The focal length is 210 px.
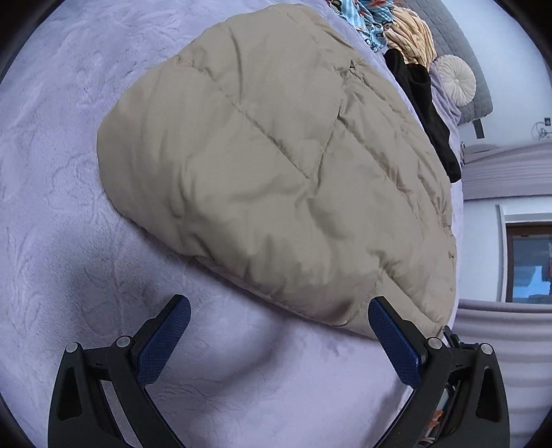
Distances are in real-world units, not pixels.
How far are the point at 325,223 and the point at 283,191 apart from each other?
1.07 inches

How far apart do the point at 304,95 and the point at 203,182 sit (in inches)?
3.35

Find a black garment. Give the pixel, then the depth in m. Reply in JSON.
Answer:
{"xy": [424, 113], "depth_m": 0.406}

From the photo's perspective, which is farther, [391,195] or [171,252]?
[391,195]

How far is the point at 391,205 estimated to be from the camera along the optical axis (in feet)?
0.453

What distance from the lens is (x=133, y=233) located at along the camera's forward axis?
0.094 metres

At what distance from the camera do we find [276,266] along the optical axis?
97 millimetres

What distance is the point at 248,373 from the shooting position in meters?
0.126

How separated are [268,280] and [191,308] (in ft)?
0.168

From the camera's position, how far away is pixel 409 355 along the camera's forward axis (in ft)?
0.197

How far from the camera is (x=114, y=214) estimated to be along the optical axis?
85 millimetres

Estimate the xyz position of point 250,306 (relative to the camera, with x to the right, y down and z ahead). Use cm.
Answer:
(-1.8, 4.6, 13.4)

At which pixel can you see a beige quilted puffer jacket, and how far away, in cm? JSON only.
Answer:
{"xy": [276, 165], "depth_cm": 9.9}

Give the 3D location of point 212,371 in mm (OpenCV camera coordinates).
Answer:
(-42, 86, 112)

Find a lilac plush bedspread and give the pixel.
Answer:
[69, 172]

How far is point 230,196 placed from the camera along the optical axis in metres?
0.086

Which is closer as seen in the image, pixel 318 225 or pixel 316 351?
pixel 318 225

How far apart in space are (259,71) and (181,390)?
19.0 cm

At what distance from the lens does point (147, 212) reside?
82mm

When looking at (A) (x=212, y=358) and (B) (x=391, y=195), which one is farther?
(B) (x=391, y=195)
